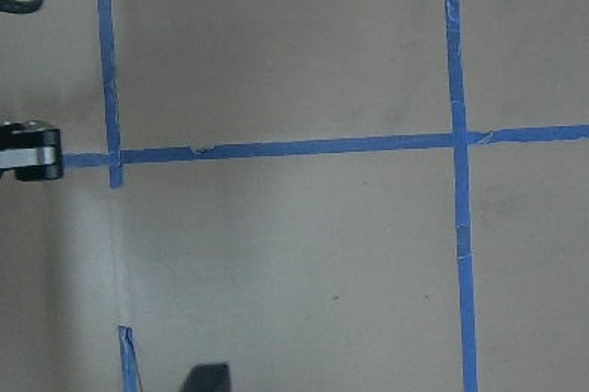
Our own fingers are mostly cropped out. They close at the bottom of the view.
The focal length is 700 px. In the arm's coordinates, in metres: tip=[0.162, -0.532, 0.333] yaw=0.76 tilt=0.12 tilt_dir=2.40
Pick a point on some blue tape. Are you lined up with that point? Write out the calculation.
Blue tape: pixel (125, 335)
Where the gripper would land: (410, 209)
Error right in the image: about -0.208 m
Error up in the image: about -0.090 m
Image right, in the arm's axes = (cos(yaw), sin(yaw)) = (cos(0.76), sin(0.76)) = (0.725, 0.689)
Image up, in the arm's axes = (-sin(yaw), cos(yaw)) = (-0.689, 0.725)
Move = error right * image right + error up * image up = -0.208 * (0.725, 0.689) + (-0.090) * (-0.689, 0.725) = (-0.089, -0.209) m
Target = tip + move = (0.162, -0.532) + (-0.089, -0.209) = (0.073, -0.741) m
Length of the move = sqrt((-0.089)^2 + (-0.209)^2) = 0.227 m
Lined up (within 0.02 m)? 0.227 >= 0.02, so no
